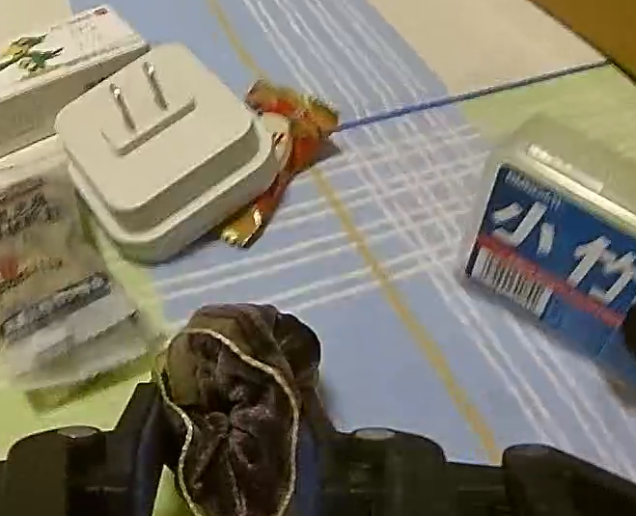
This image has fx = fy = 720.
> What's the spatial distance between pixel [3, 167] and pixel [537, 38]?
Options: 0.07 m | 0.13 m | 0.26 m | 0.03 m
0.26 m
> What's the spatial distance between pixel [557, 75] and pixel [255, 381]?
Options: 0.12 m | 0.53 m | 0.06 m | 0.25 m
0.25 m
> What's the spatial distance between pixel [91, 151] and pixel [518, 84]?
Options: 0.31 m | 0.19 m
0.19 m
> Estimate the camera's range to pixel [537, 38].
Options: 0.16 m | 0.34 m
0.34 m
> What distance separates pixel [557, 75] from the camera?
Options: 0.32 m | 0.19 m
0.32 m
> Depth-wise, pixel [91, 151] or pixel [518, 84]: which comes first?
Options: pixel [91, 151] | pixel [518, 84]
pixel [91, 151]
